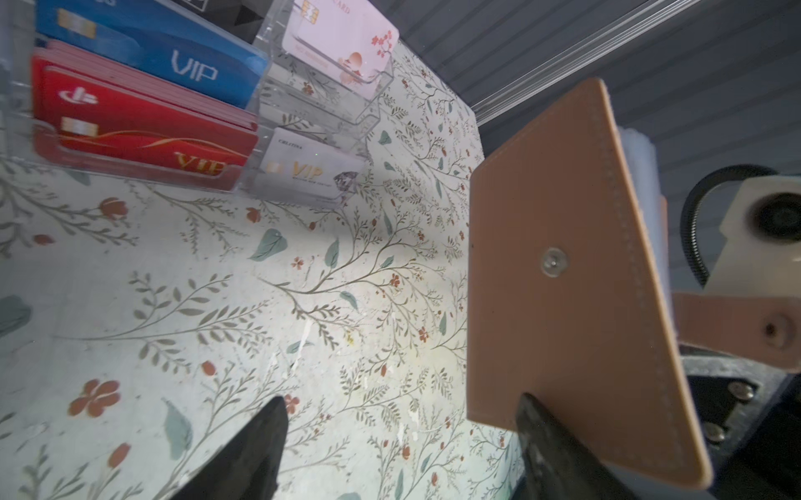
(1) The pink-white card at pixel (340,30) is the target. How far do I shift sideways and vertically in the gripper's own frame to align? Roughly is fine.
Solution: left: 4 centimeters, up: 13 centimeters
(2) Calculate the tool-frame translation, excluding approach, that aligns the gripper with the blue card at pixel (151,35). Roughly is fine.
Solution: left: 12 centimeters, up: 11 centimeters
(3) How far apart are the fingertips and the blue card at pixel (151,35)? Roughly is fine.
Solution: 20 centimeters
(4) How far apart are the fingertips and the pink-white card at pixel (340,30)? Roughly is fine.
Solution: 23 centimeters
